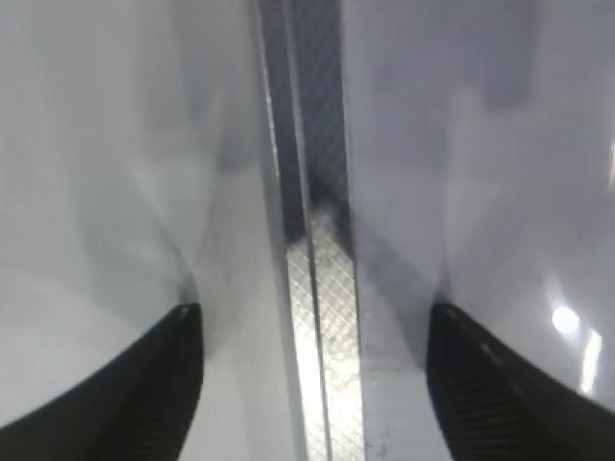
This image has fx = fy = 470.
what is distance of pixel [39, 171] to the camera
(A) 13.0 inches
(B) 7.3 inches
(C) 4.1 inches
(C)
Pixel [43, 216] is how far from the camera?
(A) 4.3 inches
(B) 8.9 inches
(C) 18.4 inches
(A)
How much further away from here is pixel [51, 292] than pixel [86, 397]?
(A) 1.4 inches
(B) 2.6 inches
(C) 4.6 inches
(A)
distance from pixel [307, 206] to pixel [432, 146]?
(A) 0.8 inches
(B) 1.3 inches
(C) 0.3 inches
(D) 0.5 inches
(B)
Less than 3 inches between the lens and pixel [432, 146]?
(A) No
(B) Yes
(A)
